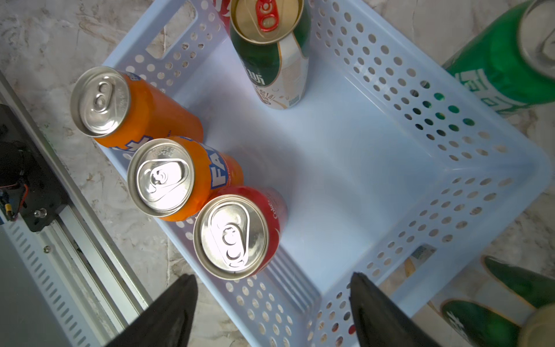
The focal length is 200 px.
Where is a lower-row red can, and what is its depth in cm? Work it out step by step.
Pixel: (241, 219)
Edge pixels: (194, 230), (280, 236)
Size in pixels = √((280 − 194)² + (236 − 230)²) = 86 px
Actual size ≈ 6.2 cm
Depth = focal length × actual size ÷ size in pixels = 200 × 6.2 ÷ 86 = 14.4 cm
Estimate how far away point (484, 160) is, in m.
0.17
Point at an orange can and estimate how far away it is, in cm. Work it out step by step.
Pixel: (122, 111)
Edge pixels: (115, 147), (154, 88)
Size in pixels = √((154 − 115)² + (147 − 88)²) = 71 px
Actual size ≈ 5.9 cm
Depth = focal length × actual size ÷ size in pixels = 200 × 5.9 ÷ 71 = 16.6 cm
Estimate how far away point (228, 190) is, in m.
0.15
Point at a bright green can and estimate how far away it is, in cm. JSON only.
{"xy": [503, 65], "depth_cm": 12.7}
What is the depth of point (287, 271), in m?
0.24
